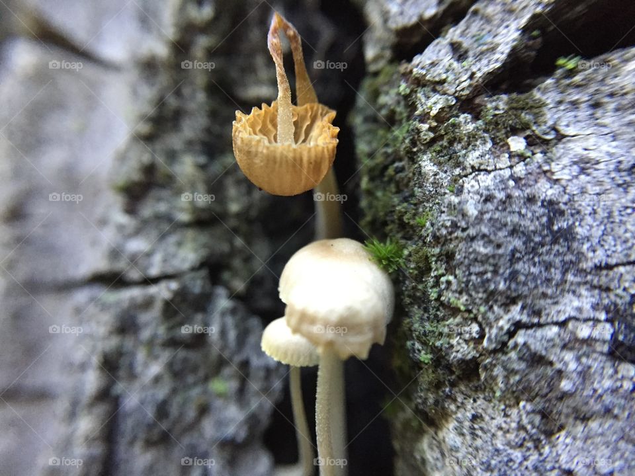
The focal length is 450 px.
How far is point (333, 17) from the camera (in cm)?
5.1
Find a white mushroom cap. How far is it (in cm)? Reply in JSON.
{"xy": [337, 296], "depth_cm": 3.2}
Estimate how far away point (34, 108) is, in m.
0.044
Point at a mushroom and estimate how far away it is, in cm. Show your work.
Position in the image: (292, 137)
Edges: (274, 14), (319, 238)
Size in pixels = sqrt((319 - 274)**2 + (238 - 14)**2) = 228 px
Real size ~ 1.8 cm
Depth = focal length * real size / size in pixels = 450 * 1.8 / 228 = 3.6 cm
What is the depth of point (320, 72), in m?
0.051
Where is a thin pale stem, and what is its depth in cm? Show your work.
Position in the image: (281, 82)
Edges: (274, 13), (288, 143)
Size in pixels = sqrt((288 - 274)**2 + (143 - 13)**2) = 131 px
Real size ~ 1.0 cm
Depth = focal length * real size / size in pixels = 450 * 1.0 / 131 = 3.4 cm
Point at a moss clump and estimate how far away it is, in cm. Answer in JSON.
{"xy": [385, 254], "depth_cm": 3.8}
